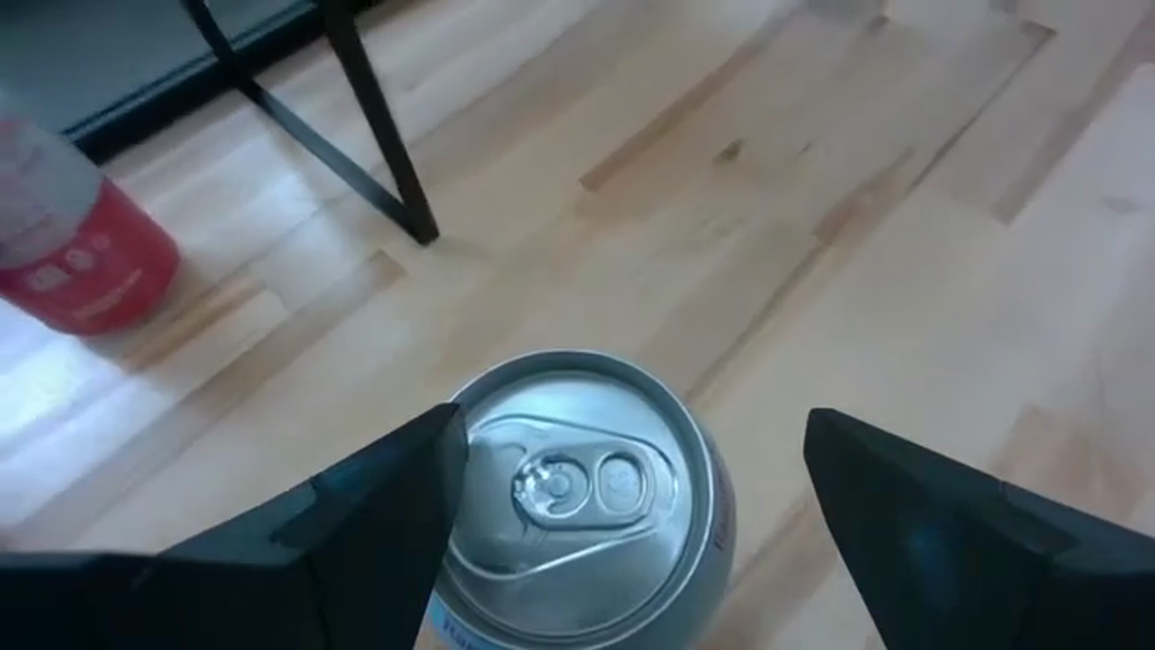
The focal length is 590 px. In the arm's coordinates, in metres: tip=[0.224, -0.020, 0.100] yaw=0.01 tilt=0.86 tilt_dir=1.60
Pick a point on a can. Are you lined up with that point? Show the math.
Can: at (91, 260)
Going straight down, the gripper lands at: (633, 460)
Offset right in the picture ≈ -0.227 m
Offset up in the picture ≈ 0.113 m
Picture right, in the arm's axes = (cos(yaw), sin(yaw)) = (cos(0.01), sin(0.01)) = (1.000, 0.010)
Picture up, in the arm's axes = (-sin(yaw), cos(yaw)) = (-0.010, 1.000)
Move = offset right × picture right + offset up × picture up = -0.227 × (1.000, 0.010) + 0.113 × (-0.010, 1.000) = (-0.228, 0.111) m
Target = tip + move = (0.224, -0.020) + (-0.228, 0.111) = (-0.004, 0.091) m
Distance to move = √((-0.228)² + 0.111²) = 0.254 m
Lined up (within 0.02 m)? 0.254 ≥ 0.02, so no
